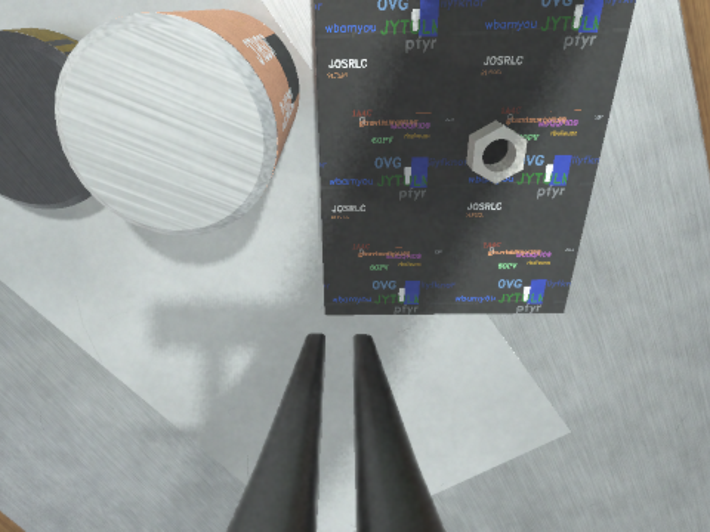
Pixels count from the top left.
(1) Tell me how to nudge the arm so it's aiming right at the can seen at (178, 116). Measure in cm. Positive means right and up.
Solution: (-5.3, 6.1)
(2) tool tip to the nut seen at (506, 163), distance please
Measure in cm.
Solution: 15.6
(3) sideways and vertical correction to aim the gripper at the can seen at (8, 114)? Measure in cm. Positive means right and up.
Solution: (-15.7, 4.4)
